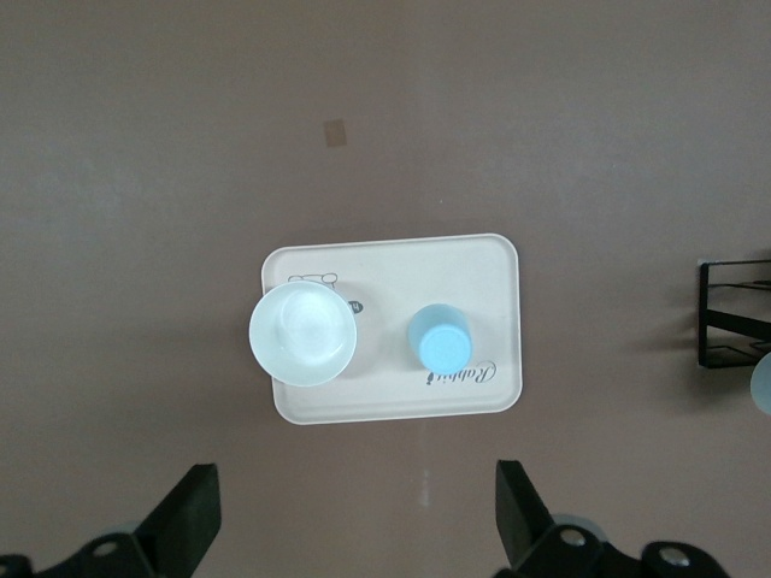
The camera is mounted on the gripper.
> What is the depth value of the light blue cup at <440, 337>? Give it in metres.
0.484 metres
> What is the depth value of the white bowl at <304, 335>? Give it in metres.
0.556 metres
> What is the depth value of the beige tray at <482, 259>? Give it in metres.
0.559 metres
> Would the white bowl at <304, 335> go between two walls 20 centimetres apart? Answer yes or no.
yes
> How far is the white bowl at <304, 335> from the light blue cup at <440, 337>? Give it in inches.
6.7 inches
